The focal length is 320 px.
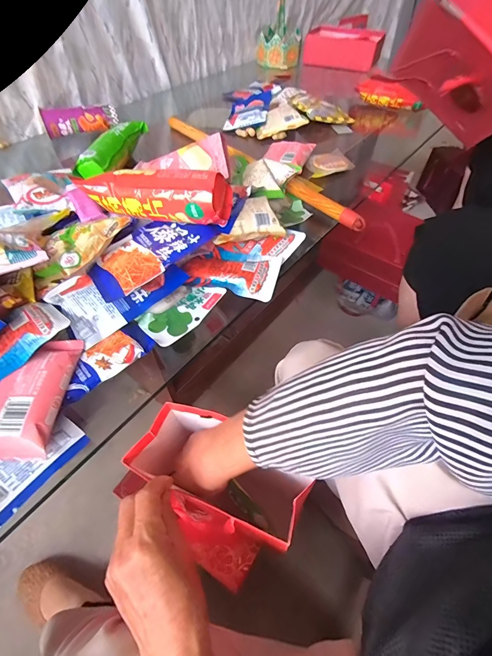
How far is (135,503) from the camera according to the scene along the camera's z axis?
0.958ft

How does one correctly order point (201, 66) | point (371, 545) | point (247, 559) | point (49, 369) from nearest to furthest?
point (49, 369)
point (371, 545)
point (247, 559)
point (201, 66)

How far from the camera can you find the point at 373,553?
407mm

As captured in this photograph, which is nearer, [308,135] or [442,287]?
[442,287]

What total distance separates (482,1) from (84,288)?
2.459 feet

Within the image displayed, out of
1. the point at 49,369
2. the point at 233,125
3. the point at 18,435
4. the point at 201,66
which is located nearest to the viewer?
the point at 18,435

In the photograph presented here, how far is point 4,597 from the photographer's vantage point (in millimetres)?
639

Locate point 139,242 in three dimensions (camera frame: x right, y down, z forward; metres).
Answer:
(-0.151, -0.121, 0.460)

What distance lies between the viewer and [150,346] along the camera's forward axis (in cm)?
40.9

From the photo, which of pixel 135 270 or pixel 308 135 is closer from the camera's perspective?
pixel 135 270

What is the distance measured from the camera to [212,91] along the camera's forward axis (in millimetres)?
1175

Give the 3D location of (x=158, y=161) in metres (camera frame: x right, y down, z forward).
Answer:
(-0.164, -0.313, 0.609)

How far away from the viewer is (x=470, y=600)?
0.857 ft

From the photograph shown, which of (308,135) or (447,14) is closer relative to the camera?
(447,14)

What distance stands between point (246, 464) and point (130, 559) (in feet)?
0.39

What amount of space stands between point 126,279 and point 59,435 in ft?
0.66

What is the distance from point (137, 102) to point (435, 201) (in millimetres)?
1270

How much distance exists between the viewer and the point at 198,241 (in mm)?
459

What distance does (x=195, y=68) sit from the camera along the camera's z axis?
3.550 feet

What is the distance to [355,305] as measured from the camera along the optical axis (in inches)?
42.11

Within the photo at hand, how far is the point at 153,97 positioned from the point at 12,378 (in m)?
1.02

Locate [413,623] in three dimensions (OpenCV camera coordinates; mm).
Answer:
(137, 242, 265)

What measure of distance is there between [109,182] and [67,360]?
25.1 centimetres
